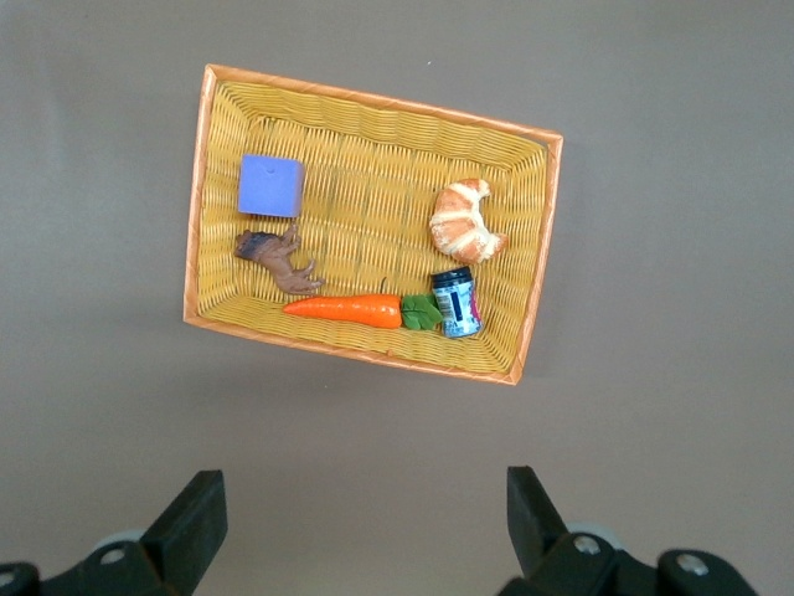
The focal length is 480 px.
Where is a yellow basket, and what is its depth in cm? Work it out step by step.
Pixel: (379, 155)
Edges: (191, 194), (545, 261)
Size in the image = √((545 − 191)² + (261 − 194)²) = 360 px
Real size ≈ 38.9 cm
Distance from the camera = focal length × real size ÷ size in the image = 480 × 38.9 ÷ 360 = 51.9 cm
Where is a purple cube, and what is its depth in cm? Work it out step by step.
Pixel: (271, 180)
Edges: (240, 183), (302, 189)
Size in the image = √((302 − 240)² + (189 − 183)²) = 62 px
Real size ≈ 6.5 cm
Distance from the camera = focal length × real size ÷ size in the image = 480 × 6.5 ÷ 62 = 50.3 cm
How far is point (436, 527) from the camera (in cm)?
61.6
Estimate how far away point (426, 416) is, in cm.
60.1
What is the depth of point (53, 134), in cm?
56.3
